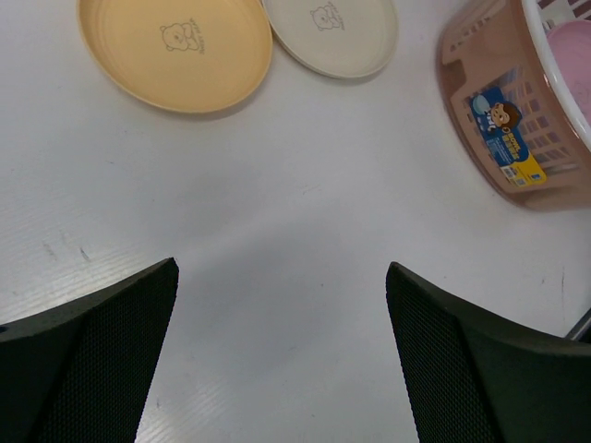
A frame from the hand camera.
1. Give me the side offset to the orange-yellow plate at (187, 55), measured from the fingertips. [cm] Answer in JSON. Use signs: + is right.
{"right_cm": -11.6}
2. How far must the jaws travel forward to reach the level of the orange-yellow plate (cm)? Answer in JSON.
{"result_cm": 31.3}
